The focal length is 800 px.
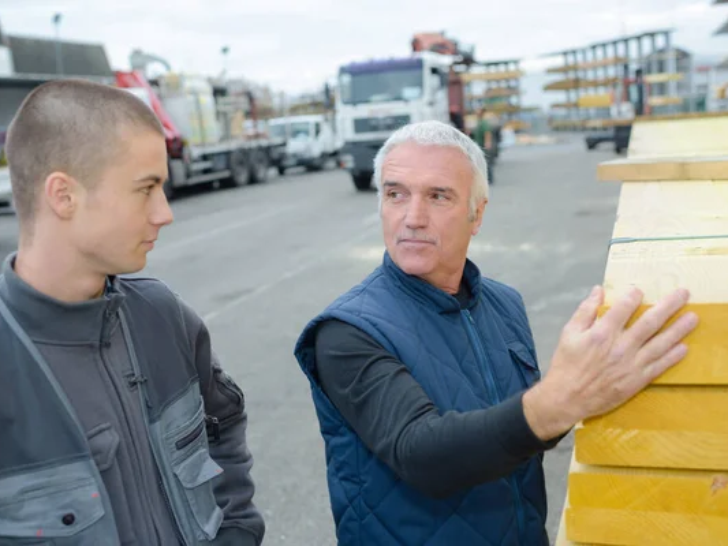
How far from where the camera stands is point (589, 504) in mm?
1357

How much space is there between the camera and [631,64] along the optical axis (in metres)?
40.5

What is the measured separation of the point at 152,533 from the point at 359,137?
17.0 meters

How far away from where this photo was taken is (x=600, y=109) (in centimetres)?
4058

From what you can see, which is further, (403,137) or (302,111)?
(302,111)

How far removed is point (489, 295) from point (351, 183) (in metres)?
19.9

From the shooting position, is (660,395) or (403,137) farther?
(403,137)

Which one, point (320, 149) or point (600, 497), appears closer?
point (600, 497)

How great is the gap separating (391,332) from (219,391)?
2.01ft

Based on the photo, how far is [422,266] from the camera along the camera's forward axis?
1.85 m

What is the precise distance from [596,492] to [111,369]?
38.3 inches

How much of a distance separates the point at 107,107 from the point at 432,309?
2.69 feet

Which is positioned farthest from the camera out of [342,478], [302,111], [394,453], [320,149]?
[302,111]

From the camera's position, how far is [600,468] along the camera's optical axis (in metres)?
1.35

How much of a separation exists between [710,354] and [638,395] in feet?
0.42

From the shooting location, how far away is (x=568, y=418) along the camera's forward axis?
1.27m

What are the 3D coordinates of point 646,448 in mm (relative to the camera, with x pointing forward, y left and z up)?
(1276, -449, -279)

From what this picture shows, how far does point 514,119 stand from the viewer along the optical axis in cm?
4176

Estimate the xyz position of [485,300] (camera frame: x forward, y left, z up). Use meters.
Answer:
(2.02, -0.31, -0.07)

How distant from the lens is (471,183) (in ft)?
6.30

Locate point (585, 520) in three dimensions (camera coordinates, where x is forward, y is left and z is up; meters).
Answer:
(1.37, -0.38, -0.42)

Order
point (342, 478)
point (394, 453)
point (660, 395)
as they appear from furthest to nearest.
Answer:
point (342, 478) > point (394, 453) > point (660, 395)

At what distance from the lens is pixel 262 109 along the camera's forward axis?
103 ft
